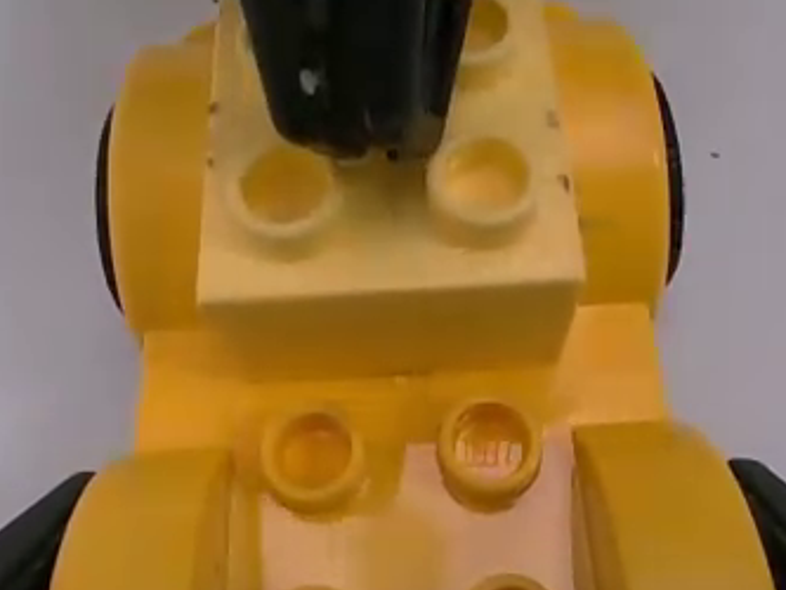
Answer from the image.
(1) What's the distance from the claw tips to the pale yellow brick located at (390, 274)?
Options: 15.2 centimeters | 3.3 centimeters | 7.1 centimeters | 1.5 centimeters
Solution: 3.3 centimeters
